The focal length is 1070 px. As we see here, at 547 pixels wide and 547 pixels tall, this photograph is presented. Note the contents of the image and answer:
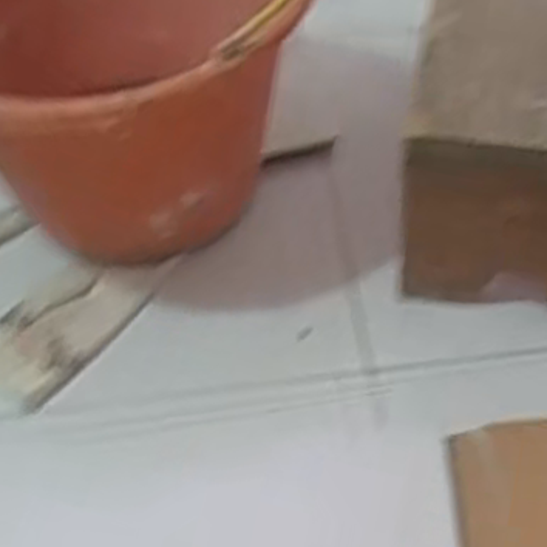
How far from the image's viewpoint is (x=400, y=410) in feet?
2.34

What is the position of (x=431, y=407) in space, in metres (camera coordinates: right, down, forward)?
(0.107, 0.090, 0.715)

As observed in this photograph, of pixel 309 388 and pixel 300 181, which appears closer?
pixel 309 388

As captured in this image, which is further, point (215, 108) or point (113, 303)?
point (113, 303)

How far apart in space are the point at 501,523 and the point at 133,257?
32.7 cm

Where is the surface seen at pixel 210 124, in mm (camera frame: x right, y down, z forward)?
(-38, -91, 675)

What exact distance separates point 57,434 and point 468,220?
0.30m

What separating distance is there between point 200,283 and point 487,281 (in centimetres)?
27.7

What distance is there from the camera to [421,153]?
0.67 metres

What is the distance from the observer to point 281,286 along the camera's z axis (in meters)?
0.92

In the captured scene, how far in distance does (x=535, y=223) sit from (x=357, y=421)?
17.6 centimetres

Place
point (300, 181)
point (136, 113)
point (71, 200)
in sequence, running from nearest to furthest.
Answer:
point (136, 113)
point (71, 200)
point (300, 181)

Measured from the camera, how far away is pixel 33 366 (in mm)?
709

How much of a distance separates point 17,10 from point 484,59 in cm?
35.1

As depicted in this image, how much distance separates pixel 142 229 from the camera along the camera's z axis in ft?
2.46

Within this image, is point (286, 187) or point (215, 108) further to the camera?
point (286, 187)

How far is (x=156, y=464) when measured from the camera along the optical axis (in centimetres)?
71.7

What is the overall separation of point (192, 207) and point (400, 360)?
17.9cm

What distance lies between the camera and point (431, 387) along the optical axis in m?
0.72

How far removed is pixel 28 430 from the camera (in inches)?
27.94

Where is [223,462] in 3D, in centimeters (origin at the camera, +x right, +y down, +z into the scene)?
(-3.4, 12.7, 71.7)

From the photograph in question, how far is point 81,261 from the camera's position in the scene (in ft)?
2.63

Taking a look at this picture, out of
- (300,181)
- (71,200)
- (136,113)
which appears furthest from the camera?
(300,181)
